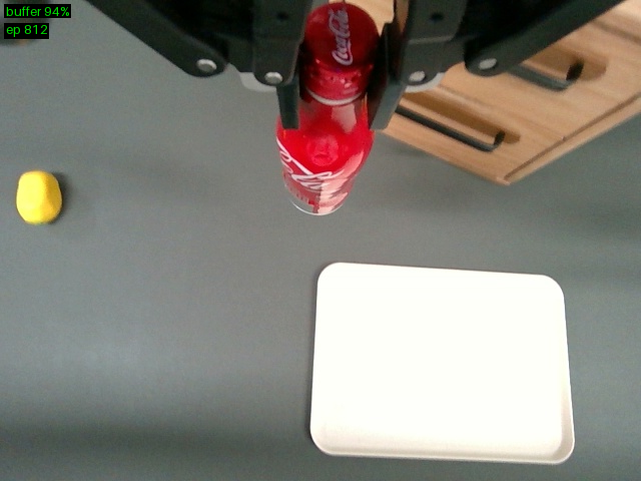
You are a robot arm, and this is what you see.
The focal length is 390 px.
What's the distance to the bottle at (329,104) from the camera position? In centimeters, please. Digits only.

14.9

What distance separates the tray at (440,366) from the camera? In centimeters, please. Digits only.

56.5

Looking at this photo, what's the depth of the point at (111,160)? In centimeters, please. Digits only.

60.8

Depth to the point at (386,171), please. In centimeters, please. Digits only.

62.5

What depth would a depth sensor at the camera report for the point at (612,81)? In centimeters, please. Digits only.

37.3

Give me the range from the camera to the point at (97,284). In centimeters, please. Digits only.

56.8

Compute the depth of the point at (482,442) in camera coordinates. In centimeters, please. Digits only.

54.6

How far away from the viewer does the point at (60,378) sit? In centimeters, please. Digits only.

53.9

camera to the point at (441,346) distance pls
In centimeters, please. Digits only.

57.1

